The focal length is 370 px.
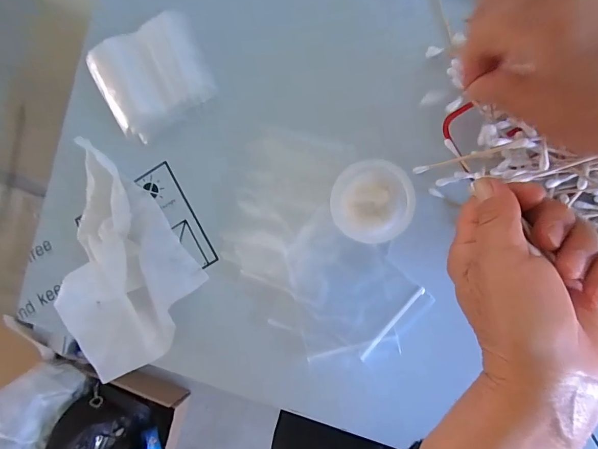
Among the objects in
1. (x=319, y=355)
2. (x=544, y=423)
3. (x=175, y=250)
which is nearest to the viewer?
(x=544, y=423)

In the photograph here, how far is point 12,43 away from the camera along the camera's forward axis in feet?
3.77

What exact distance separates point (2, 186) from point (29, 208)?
27 millimetres

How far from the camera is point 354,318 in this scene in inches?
10.67

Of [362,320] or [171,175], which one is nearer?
[362,320]

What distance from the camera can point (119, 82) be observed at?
30.4cm

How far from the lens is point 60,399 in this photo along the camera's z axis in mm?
684

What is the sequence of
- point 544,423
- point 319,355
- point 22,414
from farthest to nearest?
point 22,414 > point 319,355 > point 544,423

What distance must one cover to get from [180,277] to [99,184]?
0.10m

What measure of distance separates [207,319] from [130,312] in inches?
2.25

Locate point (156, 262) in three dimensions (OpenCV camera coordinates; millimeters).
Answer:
(-108, 30, 290)

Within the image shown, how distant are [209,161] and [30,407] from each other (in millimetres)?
626

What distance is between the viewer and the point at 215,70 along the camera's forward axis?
0.30 m

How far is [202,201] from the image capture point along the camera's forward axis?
301mm

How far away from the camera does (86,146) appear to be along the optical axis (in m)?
0.28

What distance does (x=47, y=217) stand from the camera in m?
0.33

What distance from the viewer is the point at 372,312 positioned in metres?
0.27

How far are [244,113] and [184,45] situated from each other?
0.229 feet

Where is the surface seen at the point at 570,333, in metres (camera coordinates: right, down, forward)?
(0.124, 0.050, 0.162)

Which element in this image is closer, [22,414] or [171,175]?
[171,175]

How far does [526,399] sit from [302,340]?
15.1 cm

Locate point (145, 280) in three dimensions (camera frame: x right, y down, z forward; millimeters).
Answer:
(-113, 42, 283)
